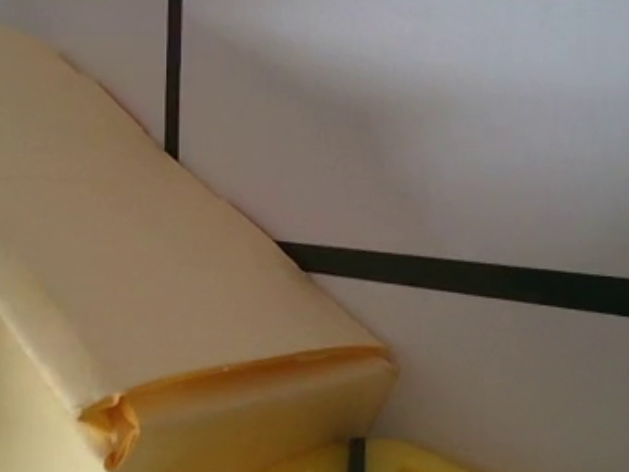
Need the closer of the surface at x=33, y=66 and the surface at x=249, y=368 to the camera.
the surface at x=249, y=368
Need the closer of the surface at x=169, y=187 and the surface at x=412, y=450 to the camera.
the surface at x=412, y=450
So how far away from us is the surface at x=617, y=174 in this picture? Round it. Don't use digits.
seven centimetres
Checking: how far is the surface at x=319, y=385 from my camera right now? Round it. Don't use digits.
eight centimetres
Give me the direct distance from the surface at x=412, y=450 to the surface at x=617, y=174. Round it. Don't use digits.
four centimetres
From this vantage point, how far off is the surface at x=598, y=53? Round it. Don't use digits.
seven centimetres
